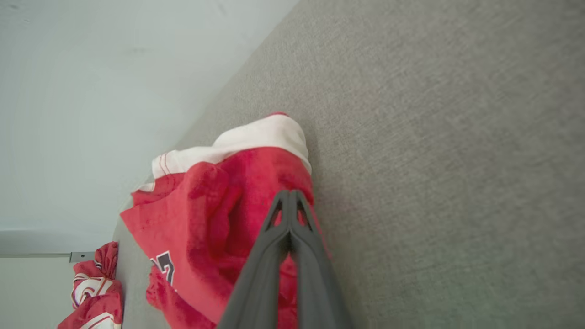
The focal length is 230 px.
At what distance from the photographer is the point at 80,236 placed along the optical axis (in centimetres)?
89.0

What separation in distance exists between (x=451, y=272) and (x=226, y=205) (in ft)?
0.377

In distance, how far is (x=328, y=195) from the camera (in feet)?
0.466

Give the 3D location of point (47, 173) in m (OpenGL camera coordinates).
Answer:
(-0.741, 0.022, -0.647)

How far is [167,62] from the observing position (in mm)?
436

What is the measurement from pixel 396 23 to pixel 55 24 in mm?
521

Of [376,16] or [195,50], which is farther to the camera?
[195,50]

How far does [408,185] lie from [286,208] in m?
0.065

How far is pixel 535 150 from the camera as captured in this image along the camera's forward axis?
83mm

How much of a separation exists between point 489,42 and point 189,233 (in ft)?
0.566

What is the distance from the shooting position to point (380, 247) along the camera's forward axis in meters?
0.116

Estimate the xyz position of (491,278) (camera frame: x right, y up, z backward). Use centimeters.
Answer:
(7.9, -3.9, -8.5)

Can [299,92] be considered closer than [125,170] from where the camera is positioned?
Yes

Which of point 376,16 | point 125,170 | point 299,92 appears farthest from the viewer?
point 125,170

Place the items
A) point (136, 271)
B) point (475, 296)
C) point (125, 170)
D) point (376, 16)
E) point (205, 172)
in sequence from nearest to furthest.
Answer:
point (475, 296) → point (205, 172) → point (376, 16) → point (136, 271) → point (125, 170)

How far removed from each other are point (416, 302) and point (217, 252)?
10.1 centimetres

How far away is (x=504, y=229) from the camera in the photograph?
85 millimetres

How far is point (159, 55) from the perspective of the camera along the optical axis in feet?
1.381

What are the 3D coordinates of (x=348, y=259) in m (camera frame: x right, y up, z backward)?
(0.032, -0.044, -0.126)

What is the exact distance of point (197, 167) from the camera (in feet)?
0.404

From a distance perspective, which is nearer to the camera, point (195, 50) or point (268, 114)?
point (268, 114)

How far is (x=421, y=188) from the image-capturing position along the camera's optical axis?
0.108 metres

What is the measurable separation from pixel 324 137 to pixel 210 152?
0.252 ft
